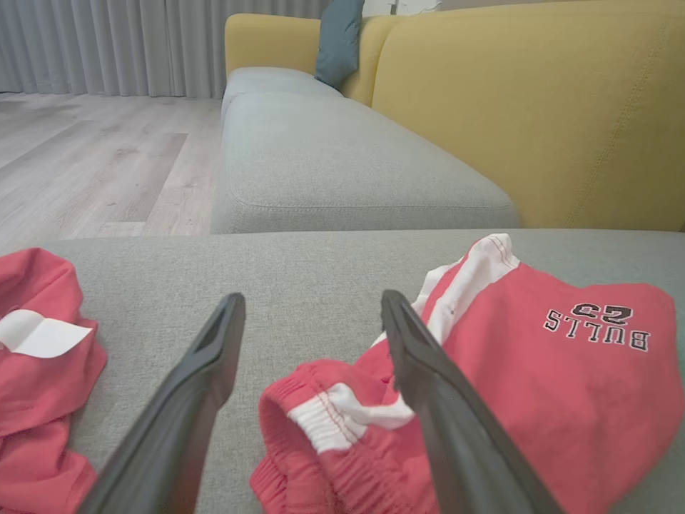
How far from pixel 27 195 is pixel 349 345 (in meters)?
1.543

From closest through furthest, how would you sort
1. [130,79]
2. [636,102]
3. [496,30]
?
[636,102]
[496,30]
[130,79]

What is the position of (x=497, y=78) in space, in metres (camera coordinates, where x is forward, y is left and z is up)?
(0.808, -0.342, 0.395)

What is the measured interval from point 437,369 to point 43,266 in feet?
0.832

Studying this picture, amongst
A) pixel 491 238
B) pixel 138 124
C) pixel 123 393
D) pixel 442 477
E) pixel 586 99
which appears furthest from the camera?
pixel 138 124

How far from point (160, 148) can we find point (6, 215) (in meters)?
0.925

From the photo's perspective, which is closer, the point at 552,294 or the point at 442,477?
the point at 442,477

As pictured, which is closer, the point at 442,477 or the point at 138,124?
the point at 442,477

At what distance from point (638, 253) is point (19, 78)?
4.326 m

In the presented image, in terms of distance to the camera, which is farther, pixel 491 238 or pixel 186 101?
pixel 186 101

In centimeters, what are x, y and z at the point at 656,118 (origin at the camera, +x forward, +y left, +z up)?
(56.3, -48.2, 21.2)

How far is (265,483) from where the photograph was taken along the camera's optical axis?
0.140 meters

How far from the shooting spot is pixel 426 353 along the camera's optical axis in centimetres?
7.9

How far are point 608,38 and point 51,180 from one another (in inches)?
70.08

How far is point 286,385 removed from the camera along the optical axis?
5.17 inches

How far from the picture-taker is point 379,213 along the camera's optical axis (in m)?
0.591

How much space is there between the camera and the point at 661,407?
0.185 meters

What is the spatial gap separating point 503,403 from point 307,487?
0.101 meters

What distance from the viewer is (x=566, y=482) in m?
0.141

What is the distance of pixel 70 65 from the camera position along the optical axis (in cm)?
288.8

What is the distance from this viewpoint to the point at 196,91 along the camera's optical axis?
10.843ft

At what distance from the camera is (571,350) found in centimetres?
21.3

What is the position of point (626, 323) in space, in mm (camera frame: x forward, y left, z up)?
(244, -191, -45)
